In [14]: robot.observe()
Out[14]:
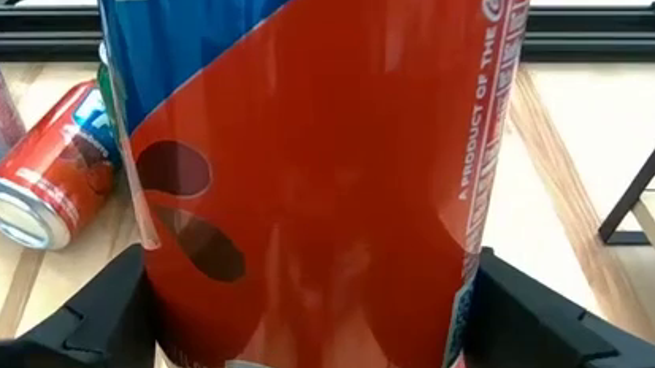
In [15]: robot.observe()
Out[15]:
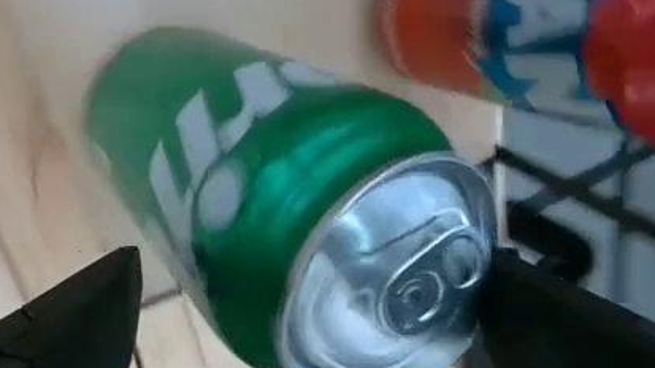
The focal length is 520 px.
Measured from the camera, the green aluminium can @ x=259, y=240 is 3.3 in away.
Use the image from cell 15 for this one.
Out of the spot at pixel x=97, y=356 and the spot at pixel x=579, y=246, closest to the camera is the spot at pixel x=97, y=356.
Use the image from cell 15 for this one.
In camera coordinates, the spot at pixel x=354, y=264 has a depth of 3.4 in.
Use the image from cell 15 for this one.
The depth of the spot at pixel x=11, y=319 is 2.6 in.
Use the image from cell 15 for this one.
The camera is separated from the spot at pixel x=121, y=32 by 6.7 in.
